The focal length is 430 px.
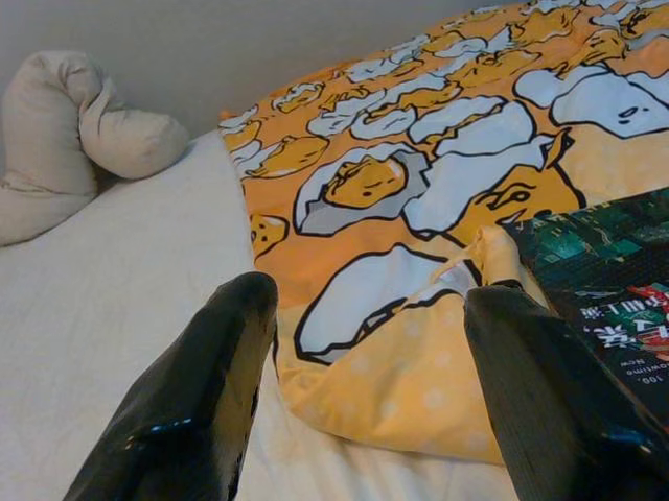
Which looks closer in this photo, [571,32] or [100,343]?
[100,343]

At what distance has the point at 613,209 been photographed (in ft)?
1.00

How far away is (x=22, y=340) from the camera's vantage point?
524 mm

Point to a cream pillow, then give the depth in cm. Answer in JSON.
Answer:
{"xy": [73, 135], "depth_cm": 88.7}

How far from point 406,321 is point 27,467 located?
13.07 inches

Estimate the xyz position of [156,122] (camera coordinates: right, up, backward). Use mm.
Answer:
(-392, 273, -903)

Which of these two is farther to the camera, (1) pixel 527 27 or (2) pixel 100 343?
(1) pixel 527 27

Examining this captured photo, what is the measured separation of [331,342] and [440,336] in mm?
87

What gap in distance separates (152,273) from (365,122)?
394 millimetres

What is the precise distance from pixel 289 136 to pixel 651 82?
0.53 m

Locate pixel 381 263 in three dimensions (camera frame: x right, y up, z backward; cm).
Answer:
(3.7, -1.2, -37.2)

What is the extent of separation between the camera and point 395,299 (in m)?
0.33

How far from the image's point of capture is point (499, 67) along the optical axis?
66.9 cm

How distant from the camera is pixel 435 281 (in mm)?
304

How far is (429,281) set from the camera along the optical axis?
1.040 ft

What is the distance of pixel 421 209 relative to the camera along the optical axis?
1.385 ft

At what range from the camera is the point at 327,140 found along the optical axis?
0.68 meters

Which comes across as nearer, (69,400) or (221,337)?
(221,337)
